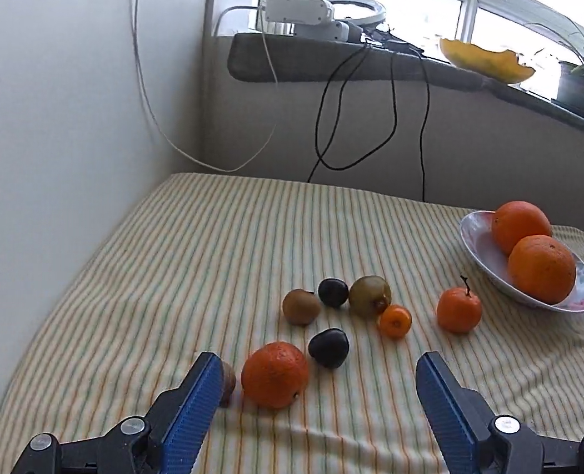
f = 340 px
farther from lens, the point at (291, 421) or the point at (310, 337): the point at (310, 337)
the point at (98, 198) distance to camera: 295 mm
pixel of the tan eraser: not in frame
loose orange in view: yes
